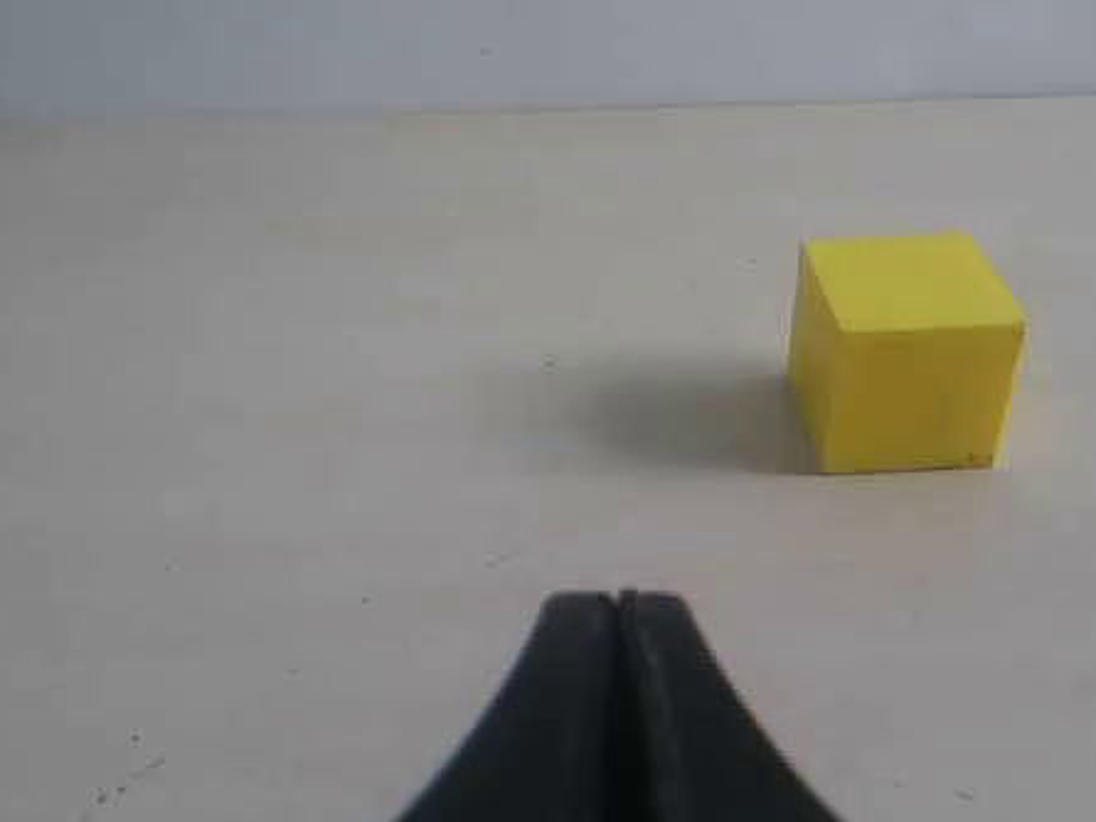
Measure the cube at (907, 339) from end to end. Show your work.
Actual size ≈ 8.0 cm
Endpoints: (904, 236), (913, 470)
Apparent size = √((913 − 904)² + (470 − 236)²) = 234 px
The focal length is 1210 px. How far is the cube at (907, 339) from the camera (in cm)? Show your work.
Distance from the camera = focal length × actual size / apparent size = 1210 × 8.0 / 234 = 41.4 cm
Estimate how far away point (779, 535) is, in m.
0.385
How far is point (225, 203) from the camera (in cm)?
57.9
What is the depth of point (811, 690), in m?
0.334
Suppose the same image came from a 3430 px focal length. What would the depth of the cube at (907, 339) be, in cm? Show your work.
Distance from the camera = focal length × actual size / apparent size = 3430 × 8.0 / 234 = 117.3 cm
